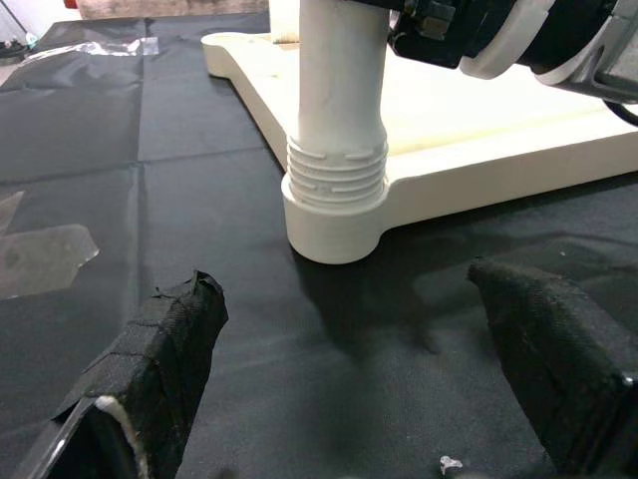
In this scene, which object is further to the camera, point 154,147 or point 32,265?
point 154,147

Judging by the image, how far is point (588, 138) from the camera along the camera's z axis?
0.822 feet

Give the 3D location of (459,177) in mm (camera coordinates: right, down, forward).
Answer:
(80, -38, 230)

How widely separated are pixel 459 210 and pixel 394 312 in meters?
0.094

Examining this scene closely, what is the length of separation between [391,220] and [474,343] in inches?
3.29

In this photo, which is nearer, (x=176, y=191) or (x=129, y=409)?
(x=129, y=409)

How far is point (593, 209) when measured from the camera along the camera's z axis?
254 millimetres

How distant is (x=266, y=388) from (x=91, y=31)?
2.288ft

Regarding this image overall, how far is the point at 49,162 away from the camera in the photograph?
11.82 inches

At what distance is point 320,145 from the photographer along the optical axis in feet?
0.591

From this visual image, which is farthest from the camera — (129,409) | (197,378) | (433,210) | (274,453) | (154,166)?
(154,166)

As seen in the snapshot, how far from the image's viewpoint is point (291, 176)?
0.203m

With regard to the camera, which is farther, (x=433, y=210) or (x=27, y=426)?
(x=433, y=210)

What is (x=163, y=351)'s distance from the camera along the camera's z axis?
7.1cm

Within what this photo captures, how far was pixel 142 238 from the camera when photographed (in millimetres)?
232

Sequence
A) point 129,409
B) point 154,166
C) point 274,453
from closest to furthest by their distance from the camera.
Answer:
point 129,409 → point 274,453 → point 154,166

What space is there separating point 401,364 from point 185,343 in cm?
11.2

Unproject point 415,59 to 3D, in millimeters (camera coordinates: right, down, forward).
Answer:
(37, -70, 154)

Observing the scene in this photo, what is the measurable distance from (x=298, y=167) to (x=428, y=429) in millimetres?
123

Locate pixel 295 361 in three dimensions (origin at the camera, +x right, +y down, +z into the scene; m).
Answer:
(-0.010, 0.049, 0.170)

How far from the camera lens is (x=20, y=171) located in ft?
0.946

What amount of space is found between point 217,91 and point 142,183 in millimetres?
181

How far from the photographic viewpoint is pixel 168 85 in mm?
434
